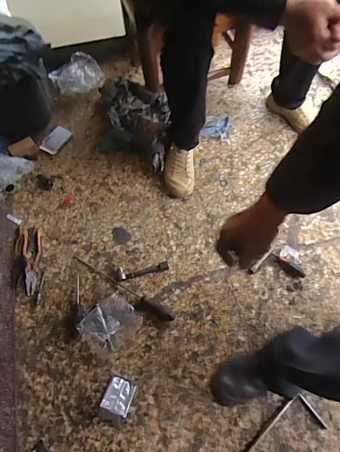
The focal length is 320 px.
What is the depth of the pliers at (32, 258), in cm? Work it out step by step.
Opposite edges: (31, 227), (31, 296)
True size across the line of sight: about 20.5 cm
Size in the image = 296 - 227 = 69 px
Distance from the camera = focal length * true size / size in the image = 320 * 20.5 / 69 = 95.1 cm
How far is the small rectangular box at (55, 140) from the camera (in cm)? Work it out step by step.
Opposite edges: (66, 128), (44, 152)
True size across the line of sight: about 11.6 cm
Size in the image = sqrt((66 - 44)^2 + (152 - 128)^2) = 33 px
Distance from the camera = focal length * true size / size in the image = 320 * 11.6 / 33 = 112.5 cm
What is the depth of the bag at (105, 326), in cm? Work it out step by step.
Opposite edges: (90, 347), (132, 305)
True size across the line of sight: about 16.0 cm
Size in the image = sqrt((132 - 90)^2 + (347 - 305)^2) = 59 px
Distance from the camera = focal length * true size / size in the image = 320 * 16.0 / 59 = 86.8 cm
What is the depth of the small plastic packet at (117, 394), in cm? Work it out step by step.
Opposite edges: (126, 379), (112, 413)
True size across the line of sight: about 9.2 cm
Size in the image = sqrt((126 - 112)^2 + (413 - 379)^2) = 37 px
Distance from the camera = focal length * true size / size in the image = 320 * 9.2 / 37 = 79.6 cm
